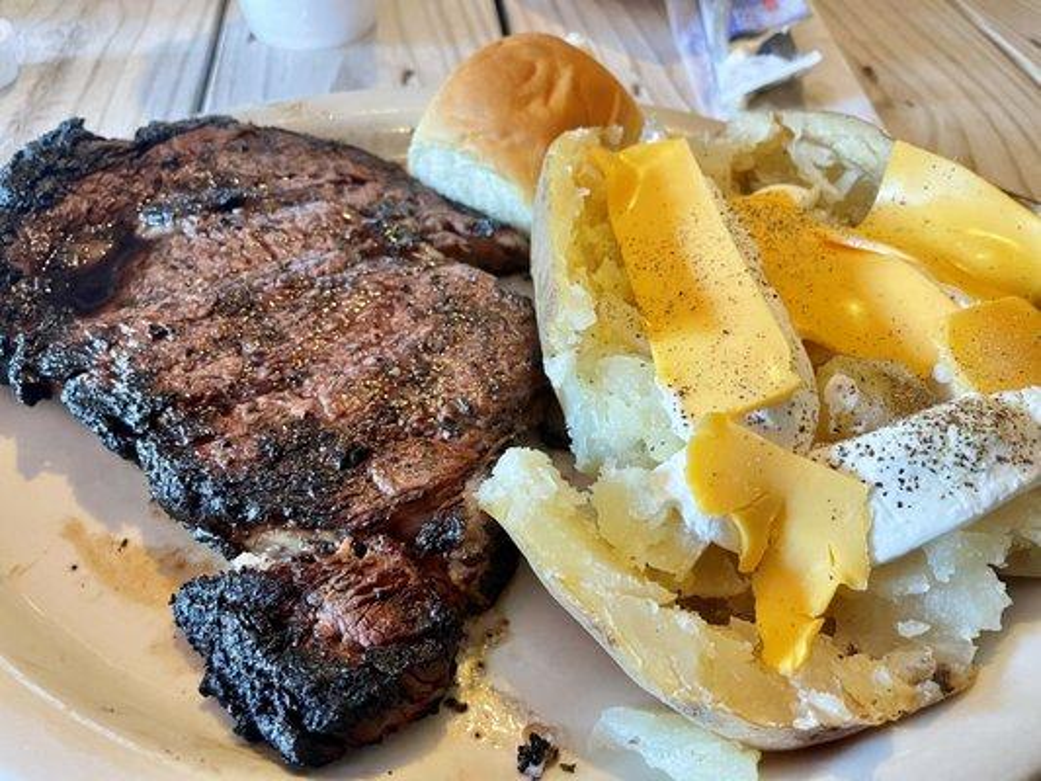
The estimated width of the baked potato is 96 millimeters.
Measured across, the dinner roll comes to 53 millimeters.
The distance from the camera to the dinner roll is 401 millimeters.
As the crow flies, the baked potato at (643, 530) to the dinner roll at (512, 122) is 132 millimeters.
